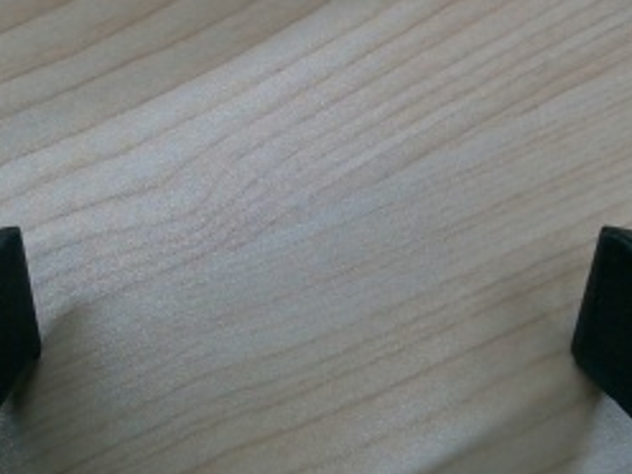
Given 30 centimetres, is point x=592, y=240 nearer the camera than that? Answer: yes
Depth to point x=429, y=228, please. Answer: roughly 11.0 centimetres
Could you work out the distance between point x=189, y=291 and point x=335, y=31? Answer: roughly 6.8 centimetres
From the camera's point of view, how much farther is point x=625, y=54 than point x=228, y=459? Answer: roughly 4.3 centimetres
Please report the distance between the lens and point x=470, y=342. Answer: roughly 10.1 centimetres
